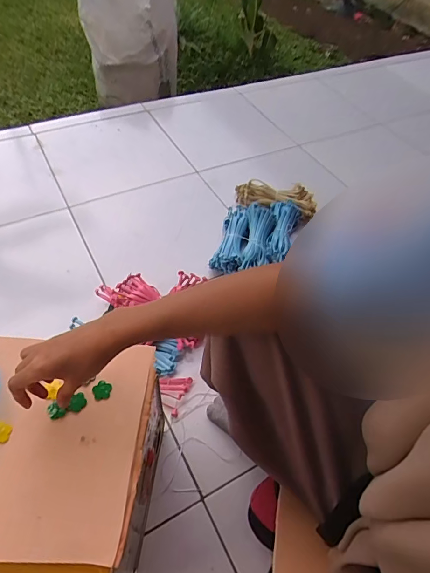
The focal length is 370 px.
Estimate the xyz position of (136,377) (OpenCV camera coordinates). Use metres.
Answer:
(-0.100, 0.115, 0.474)

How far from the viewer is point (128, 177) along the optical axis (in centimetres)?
120.3

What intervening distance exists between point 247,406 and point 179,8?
2.35 m

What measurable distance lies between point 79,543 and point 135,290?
47.9cm

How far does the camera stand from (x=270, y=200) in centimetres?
101.0

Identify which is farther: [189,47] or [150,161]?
[189,47]

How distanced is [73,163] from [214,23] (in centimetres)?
174.8

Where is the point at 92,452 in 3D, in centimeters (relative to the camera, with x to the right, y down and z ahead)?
(-13.8, 18.7, 42.1)

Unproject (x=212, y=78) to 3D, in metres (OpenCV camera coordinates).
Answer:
(-0.011, -1.080, 1.931)

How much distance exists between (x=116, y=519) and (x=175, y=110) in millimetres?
1302

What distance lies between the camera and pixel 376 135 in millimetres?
1240

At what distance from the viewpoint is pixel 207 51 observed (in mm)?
1931

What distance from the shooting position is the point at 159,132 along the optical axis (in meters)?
1.22

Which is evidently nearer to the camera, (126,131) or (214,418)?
(214,418)

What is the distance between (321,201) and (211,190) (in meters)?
0.47

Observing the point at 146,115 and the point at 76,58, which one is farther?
the point at 76,58

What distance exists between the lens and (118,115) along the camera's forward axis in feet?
4.05

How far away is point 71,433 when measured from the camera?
431 millimetres

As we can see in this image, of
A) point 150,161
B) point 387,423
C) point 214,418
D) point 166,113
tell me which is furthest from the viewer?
point 166,113

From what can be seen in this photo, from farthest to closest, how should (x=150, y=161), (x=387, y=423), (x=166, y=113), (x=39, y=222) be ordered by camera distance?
1. (x=166, y=113)
2. (x=150, y=161)
3. (x=39, y=222)
4. (x=387, y=423)

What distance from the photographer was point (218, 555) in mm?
564

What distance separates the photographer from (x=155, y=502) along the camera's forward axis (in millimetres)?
604

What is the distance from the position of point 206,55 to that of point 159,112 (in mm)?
868
